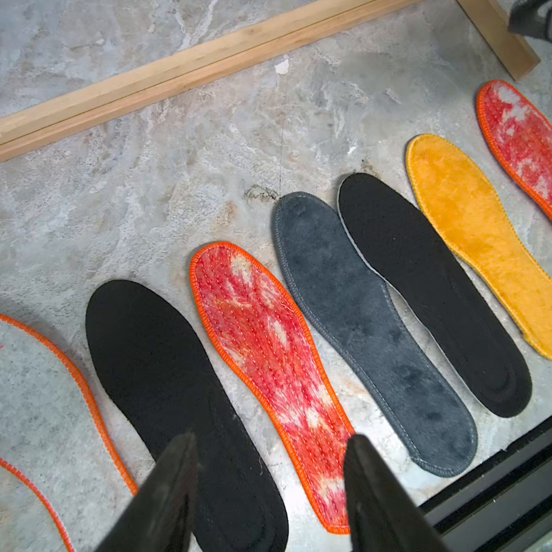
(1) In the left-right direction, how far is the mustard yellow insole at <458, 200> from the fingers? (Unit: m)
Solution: right: 0.188
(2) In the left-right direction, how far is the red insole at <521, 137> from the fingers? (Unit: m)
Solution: right: 0.267
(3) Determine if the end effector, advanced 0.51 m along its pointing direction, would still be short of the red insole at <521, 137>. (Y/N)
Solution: N
